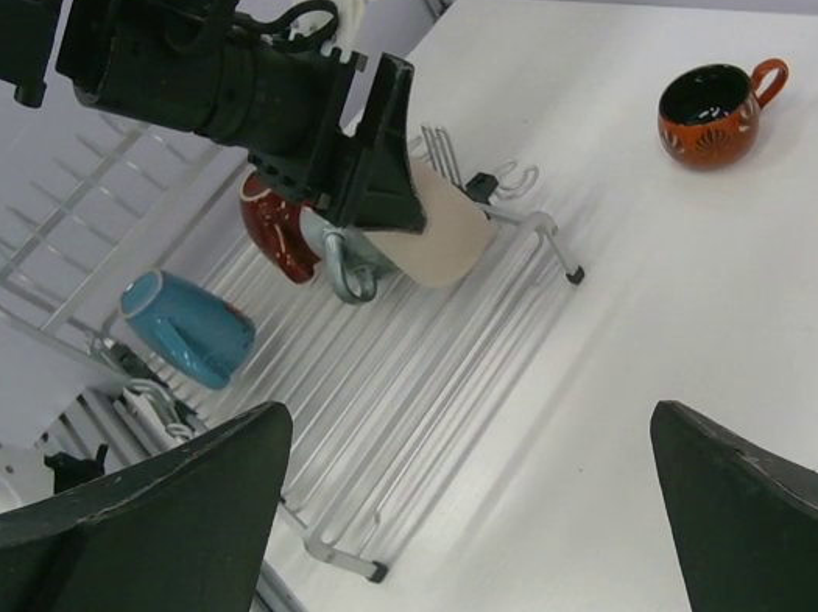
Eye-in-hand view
Question: What is the length of the blue cup at its widest or tallest, whichever is longer in m?
Answer: 0.120 m.

Question: Width of the blue cup please. (Unit: m)
Answer: 0.073 m.

